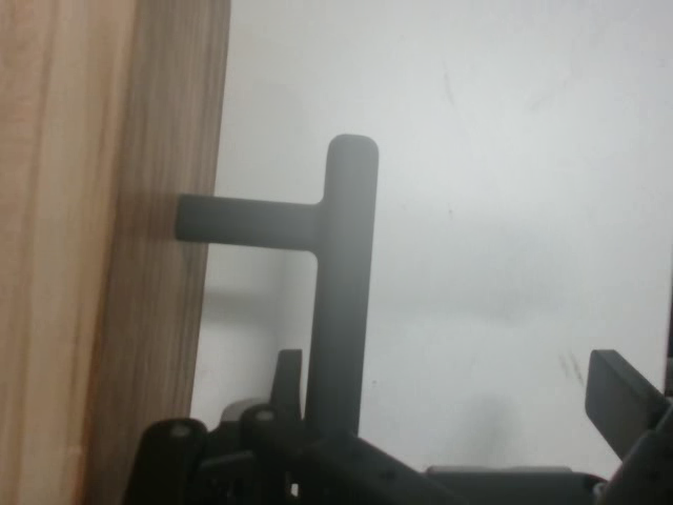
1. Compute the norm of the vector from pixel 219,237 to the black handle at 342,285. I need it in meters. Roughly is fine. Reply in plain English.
Best guess: 0.03 metres.
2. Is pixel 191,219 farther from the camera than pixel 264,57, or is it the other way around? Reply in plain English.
Pixel 264,57.
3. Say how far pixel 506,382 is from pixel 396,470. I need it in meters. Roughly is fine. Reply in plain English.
About 0.16 metres.
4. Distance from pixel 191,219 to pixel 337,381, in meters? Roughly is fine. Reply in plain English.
It's about 0.06 metres.
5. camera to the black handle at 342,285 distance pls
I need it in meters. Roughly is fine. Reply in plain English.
About 0.16 metres from the camera.
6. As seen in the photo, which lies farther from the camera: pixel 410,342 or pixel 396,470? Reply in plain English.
Pixel 410,342 is farther.
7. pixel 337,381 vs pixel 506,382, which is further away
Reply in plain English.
It's pixel 506,382.
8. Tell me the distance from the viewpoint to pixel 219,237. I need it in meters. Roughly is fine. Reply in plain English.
0.16 metres.
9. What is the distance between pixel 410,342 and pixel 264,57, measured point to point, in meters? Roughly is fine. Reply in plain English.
approx 0.13 metres
